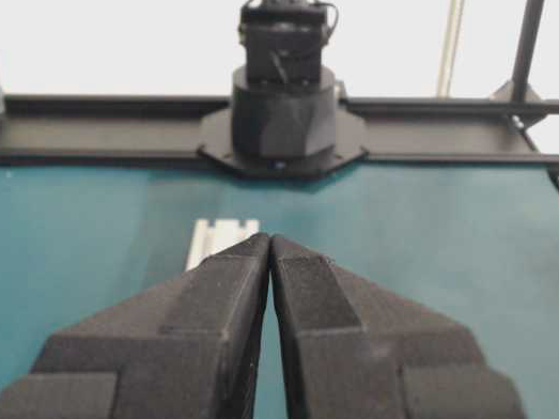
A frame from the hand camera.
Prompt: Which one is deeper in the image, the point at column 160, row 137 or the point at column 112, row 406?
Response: the point at column 160, row 137

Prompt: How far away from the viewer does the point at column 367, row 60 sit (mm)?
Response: 1179 millimetres

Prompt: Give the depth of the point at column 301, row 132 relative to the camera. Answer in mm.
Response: 790 millimetres

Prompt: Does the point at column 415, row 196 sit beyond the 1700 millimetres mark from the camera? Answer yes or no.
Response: no

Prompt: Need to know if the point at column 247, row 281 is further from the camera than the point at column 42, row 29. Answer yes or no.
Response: no

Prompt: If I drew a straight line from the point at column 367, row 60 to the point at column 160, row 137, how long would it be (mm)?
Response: 451 millimetres

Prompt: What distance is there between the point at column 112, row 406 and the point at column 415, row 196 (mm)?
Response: 699 millimetres

